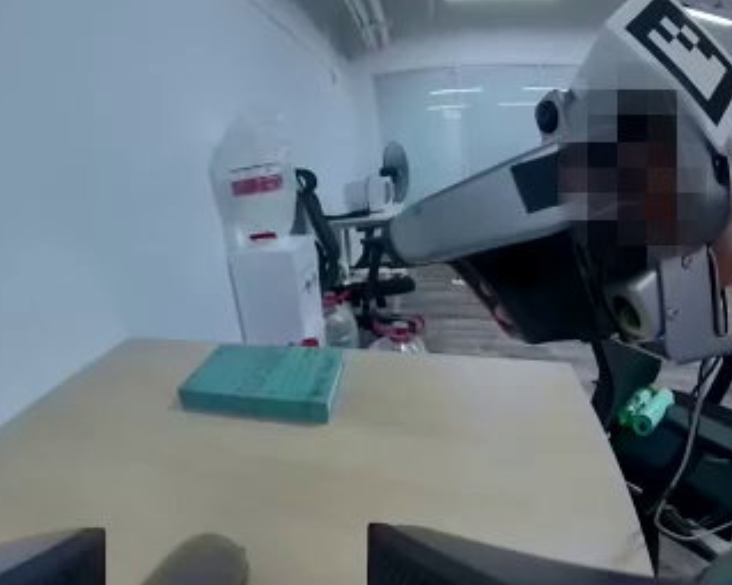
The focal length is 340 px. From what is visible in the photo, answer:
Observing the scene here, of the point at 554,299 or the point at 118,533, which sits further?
the point at 118,533

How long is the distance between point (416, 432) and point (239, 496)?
0.260 metres

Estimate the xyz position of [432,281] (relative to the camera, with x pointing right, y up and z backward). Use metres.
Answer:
(0.750, 0.135, -4.152)

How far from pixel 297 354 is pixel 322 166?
2.710m

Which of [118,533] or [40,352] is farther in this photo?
[40,352]

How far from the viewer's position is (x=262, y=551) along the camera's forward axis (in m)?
0.287

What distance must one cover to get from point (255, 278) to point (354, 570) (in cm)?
131.5

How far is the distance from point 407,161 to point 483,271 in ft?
18.159

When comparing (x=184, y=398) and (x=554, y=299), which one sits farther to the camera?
(x=184, y=398)

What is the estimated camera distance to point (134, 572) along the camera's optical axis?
9.14 inches

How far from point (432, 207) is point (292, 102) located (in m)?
2.664

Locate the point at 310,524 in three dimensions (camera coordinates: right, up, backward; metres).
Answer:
(-0.046, -0.252, -0.329)

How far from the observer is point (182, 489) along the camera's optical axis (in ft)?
1.169

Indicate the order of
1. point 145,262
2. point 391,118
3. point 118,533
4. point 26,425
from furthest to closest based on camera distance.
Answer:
1. point 391,118
2. point 145,262
3. point 26,425
4. point 118,533

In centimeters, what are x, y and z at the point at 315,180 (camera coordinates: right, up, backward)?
(-32.5, 79.6, -246.7)

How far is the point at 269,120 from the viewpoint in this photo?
137.0 centimetres

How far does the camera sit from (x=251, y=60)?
5.841ft

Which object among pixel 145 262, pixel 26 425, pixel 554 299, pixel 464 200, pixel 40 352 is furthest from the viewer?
pixel 145 262

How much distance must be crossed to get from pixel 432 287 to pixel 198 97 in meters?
3.088

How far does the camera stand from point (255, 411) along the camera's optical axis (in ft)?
1.674

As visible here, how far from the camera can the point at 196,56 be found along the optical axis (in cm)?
125.6

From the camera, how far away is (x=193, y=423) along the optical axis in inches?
19.35

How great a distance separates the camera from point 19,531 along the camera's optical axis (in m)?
0.231
